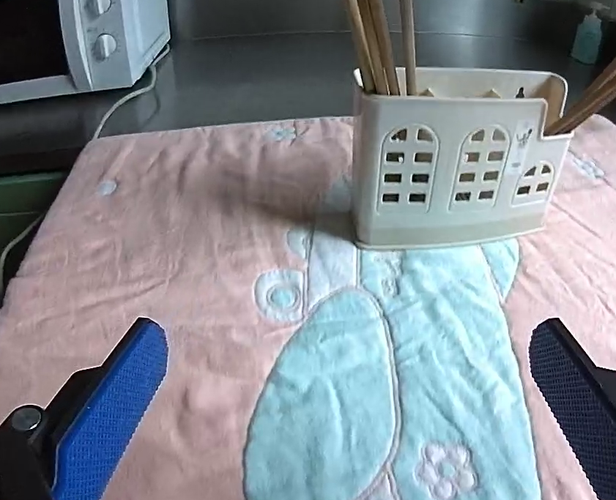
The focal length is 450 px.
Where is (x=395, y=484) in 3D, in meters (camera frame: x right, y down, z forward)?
(0.048, 0.142, 0.241)

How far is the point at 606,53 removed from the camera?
0.881m

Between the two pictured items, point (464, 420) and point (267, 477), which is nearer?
point (267, 477)

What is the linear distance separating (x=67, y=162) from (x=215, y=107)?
24.1 cm

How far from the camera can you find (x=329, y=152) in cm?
51.9

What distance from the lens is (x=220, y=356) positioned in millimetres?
311

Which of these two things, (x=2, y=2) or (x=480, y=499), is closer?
(x=480, y=499)

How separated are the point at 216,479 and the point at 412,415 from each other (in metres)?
0.129

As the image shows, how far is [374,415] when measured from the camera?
10.89 inches

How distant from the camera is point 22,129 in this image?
641mm

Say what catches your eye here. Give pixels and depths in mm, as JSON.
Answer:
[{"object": "towel", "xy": [212, 279], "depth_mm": 368}]

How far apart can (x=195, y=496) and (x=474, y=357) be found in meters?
0.209

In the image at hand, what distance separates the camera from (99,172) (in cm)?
49.5

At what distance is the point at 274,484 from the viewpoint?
0.242 meters

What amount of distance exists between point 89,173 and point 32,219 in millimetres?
255

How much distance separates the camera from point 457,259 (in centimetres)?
37.8

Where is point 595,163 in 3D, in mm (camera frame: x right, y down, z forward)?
(376, -105, 498)
